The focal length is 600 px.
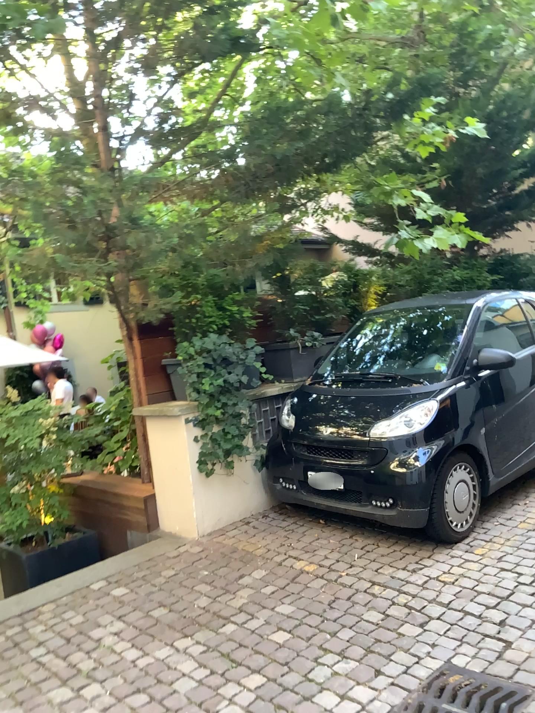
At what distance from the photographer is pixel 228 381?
14.4 ft

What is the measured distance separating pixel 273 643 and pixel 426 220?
327 cm

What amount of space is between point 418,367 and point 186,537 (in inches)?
79.2

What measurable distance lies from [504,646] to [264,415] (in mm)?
2578

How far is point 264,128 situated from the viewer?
411cm

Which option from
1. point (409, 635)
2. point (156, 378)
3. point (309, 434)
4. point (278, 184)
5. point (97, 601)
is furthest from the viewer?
point (156, 378)

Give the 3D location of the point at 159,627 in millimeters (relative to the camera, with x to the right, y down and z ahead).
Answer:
(-537, 1390, 2980)

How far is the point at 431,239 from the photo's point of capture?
4.55 metres

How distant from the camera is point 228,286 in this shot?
469 centimetres

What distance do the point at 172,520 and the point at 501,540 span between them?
87.7 inches

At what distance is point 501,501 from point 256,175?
2.91 metres

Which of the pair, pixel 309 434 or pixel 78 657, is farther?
pixel 309 434

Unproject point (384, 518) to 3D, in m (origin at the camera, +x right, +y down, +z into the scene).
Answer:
(0.72, 1.03, 3.63)

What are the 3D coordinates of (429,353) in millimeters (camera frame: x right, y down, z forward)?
(1160, 36, 4246)

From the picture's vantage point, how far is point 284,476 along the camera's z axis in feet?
14.2

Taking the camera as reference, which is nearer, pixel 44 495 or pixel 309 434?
pixel 309 434

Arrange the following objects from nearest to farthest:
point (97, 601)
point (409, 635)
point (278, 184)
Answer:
point (409, 635)
point (97, 601)
point (278, 184)

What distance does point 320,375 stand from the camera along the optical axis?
4.63 metres

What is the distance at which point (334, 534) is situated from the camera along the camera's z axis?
12.9 ft

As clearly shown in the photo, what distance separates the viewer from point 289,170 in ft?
14.4

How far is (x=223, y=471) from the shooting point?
14.3 ft

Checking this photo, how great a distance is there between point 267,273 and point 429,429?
6.14 ft

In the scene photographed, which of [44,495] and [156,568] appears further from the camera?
[44,495]
